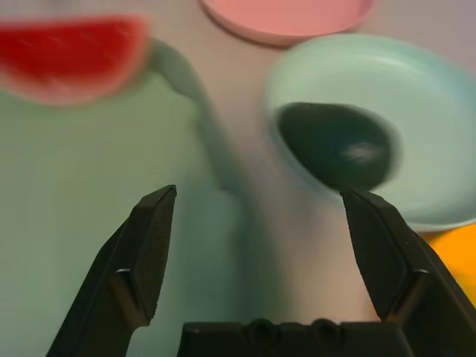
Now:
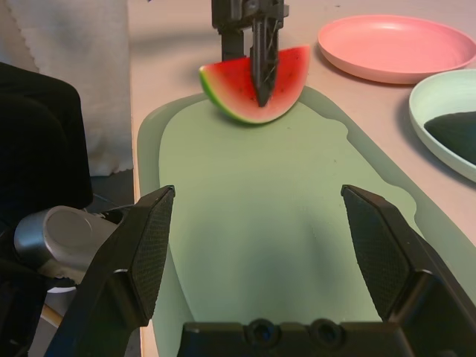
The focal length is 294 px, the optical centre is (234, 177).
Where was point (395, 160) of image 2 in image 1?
[242, 154]
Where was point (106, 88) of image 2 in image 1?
out of view
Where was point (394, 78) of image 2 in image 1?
[271, 39]
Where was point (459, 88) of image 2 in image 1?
[338, 57]
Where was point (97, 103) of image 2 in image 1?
out of view
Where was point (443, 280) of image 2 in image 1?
on the gripper
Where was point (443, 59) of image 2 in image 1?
[336, 14]
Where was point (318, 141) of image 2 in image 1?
[161, 127]
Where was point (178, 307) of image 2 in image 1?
out of view
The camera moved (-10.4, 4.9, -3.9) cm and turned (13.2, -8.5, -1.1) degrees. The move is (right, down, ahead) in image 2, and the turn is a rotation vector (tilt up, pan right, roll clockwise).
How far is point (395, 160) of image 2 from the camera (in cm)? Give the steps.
Match in image 1: (242, 154)
Lens distortion: small
With the camera's turn undone = (242, 154) rotated by (-13.2, 8.5, 1.1) degrees = (286, 223)
Parallax in x = 286 - 395 = -109 px
Pixels from centre = 286 - 234 = 52 px
Depth = (focal length * move right - pixels from centre * move ahead) / parallax = (294 * (-10.4) - 52 * (-3.9)) / (-109) = (-3057.6 - (-202.8)) / (-109) = -2854.8 / (-109) = 26.2 cm
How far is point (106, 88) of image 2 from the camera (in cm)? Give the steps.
Match in image 1: out of view, so can't triangulate
Depth by eye ≈ 94.5 cm
